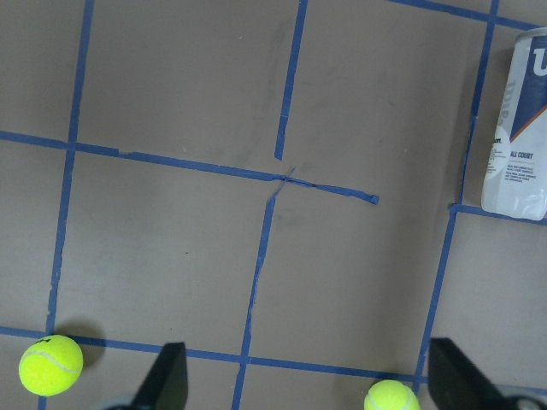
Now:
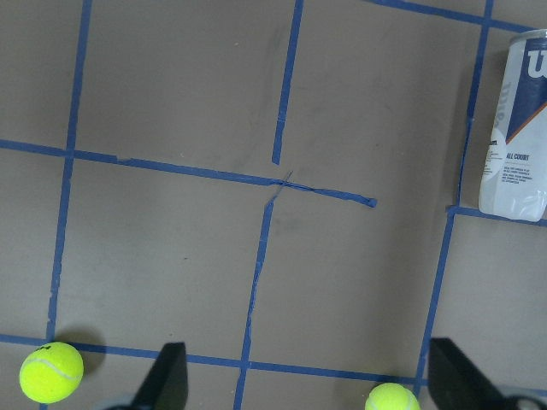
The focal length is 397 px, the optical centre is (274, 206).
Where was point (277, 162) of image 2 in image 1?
[280, 158]
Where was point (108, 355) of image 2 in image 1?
[107, 349]
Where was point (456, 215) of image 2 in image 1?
[458, 213]
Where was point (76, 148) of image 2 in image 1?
[78, 140]
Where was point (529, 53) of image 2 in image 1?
[535, 51]
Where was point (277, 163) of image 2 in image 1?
[280, 158]
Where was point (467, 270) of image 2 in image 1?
[469, 268]
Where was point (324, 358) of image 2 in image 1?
[324, 354]
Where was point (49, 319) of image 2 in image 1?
[49, 312]
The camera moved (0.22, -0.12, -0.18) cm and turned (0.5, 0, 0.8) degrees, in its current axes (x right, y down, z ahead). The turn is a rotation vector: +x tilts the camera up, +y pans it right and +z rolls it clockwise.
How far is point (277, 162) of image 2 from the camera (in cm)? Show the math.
Same point in image 1: (280, 158)
Lens distortion: small
Without the rotation = (280, 158) rotated by (-0.5, 0, -0.8) degrees = (279, 161)
Shift in x = 279 - 277 = 2 px, too small to triangulate
Estimated depth ~ 49.1 cm
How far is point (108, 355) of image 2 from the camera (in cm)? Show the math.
Same point in image 1: (107, 349)
Lens distortion: small
Without the rotation = (107, 349) rotated by (-0.5, 0, -0.8) degrees = (109, 355)
Shift in x = 109 - 108 = 1 px, too small to triangulate
Estimated depth ~ 49.9 cm
